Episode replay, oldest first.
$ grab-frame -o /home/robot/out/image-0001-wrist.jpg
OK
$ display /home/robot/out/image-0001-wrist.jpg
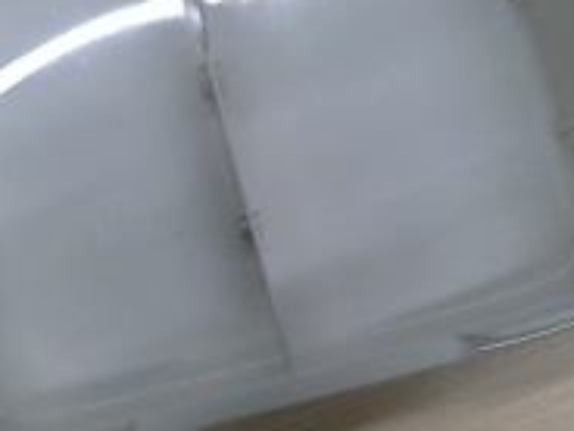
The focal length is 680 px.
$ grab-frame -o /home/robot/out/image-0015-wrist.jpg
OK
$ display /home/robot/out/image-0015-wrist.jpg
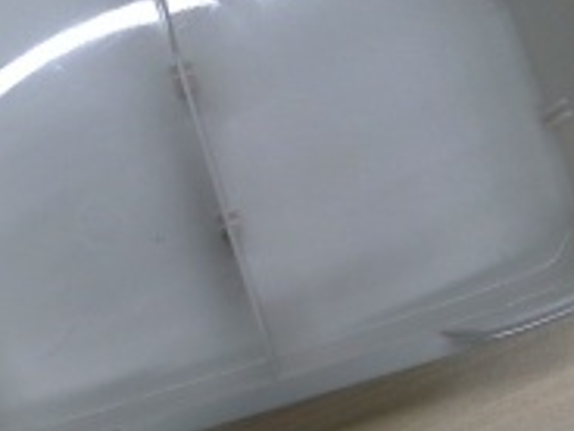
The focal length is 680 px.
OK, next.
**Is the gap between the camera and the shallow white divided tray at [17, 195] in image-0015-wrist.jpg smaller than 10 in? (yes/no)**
yes

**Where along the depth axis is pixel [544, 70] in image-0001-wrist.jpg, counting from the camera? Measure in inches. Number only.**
7.1

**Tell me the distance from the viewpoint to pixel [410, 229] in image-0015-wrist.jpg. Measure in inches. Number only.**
6.7

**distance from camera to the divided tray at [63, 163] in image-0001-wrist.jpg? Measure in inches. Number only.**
6.9

